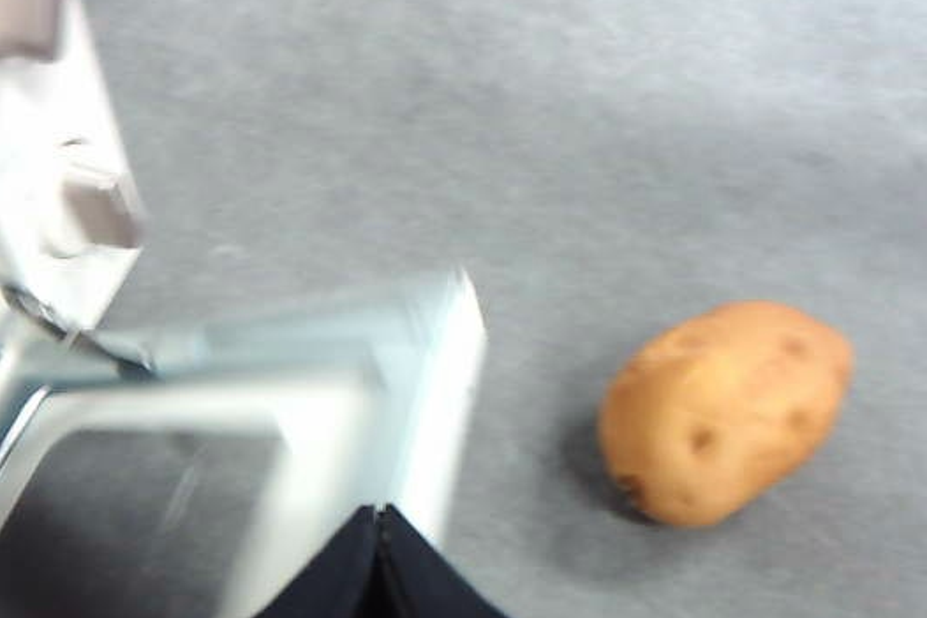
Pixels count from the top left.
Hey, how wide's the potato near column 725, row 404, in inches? 2.3
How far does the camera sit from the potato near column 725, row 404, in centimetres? 25.0
